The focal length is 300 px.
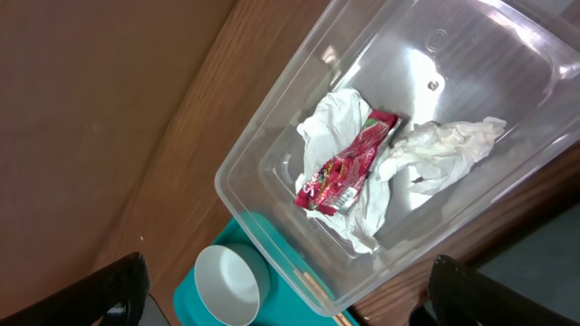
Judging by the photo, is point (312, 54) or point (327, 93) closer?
point (312, 54)

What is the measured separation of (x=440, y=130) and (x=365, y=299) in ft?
0.743

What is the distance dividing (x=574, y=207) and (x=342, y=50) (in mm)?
257

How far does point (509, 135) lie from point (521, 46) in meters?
0.078

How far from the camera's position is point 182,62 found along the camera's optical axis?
1.412 feet

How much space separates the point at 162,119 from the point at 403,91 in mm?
379

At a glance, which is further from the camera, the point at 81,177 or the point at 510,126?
the point at 81,177

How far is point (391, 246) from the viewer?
33.5 centimetres

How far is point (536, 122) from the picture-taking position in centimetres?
25.6

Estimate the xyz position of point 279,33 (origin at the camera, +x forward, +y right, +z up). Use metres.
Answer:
(0.378, -0.010, 0.166)

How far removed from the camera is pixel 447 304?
85 millimetres

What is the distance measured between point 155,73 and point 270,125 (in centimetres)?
21.1

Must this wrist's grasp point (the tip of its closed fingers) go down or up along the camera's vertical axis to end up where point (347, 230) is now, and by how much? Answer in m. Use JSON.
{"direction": "down", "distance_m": 0.046}

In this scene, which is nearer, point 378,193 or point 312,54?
point 312,54

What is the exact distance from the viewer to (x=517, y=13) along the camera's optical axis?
252mm

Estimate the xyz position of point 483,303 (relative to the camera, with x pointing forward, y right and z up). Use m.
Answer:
(0.069, 0.047, -0.034)

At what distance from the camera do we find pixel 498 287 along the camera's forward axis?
0.229 feet

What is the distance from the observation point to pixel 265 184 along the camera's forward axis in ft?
1.335

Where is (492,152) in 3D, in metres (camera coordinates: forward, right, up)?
(0.274, 0.193, 0.009)

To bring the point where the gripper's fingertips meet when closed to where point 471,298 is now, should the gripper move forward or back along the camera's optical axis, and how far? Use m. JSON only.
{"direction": "back", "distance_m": 0.021}

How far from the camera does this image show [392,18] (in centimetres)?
30.5

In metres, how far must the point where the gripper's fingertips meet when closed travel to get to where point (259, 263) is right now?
0.347

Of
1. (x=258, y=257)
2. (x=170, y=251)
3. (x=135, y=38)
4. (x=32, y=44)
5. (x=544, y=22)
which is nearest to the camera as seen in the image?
(x=544, y=22)

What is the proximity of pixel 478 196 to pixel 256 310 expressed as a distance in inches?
13.07

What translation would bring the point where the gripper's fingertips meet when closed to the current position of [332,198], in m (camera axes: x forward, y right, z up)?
(0.220, 0.048, -0.005)

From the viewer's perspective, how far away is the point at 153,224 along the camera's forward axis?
56.8cm

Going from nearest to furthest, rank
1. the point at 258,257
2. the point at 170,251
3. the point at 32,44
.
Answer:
the point at 32,44 → the point at 258,257 → the point at 170,251
